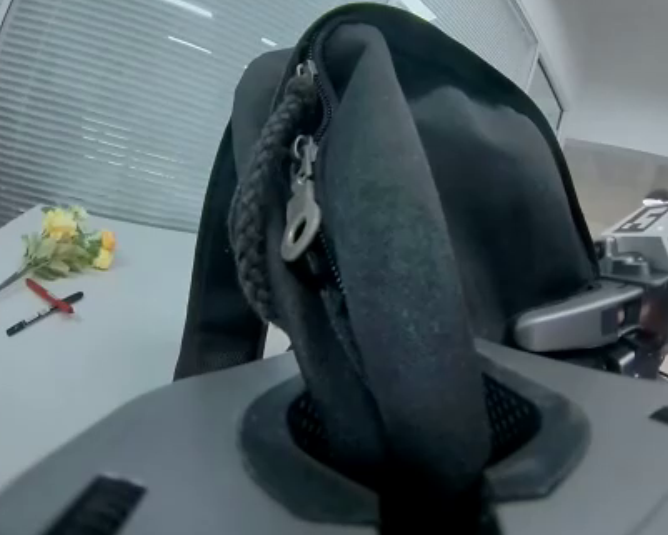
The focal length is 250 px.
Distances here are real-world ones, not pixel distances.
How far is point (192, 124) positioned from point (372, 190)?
734 mm

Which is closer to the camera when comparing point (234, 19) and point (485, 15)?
point (234, 19)

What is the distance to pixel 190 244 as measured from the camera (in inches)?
25.72

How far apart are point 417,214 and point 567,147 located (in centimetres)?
279.2

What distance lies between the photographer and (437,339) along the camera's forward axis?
69 mm

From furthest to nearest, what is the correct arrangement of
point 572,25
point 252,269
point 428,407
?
1. point 572,25
2. point 252,269
3. point 428,407

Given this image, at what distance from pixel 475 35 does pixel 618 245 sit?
1280 mm

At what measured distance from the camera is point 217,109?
59.4 centimetres

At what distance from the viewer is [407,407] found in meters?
0.070

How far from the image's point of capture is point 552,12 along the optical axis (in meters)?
0.749

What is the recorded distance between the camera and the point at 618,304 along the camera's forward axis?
106 millimetres

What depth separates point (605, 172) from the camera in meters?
1.684

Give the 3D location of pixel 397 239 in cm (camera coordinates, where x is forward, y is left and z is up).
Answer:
(7.3, -1.9, 0.8)

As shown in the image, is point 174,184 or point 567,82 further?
point 567,82

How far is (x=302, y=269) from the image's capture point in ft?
0.288

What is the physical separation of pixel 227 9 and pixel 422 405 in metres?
0.860

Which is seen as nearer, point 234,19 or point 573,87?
point 234,19

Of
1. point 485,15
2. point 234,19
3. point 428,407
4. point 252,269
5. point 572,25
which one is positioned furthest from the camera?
point 572,25

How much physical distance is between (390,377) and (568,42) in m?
2.731

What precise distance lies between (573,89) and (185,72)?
9.242 feet

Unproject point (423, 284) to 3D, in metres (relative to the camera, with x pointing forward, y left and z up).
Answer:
(0.071, -0.026, -0.005)

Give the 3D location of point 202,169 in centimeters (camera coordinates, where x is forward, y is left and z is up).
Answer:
(65.7, 37.5, 25.2)

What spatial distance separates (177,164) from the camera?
24.62 inches
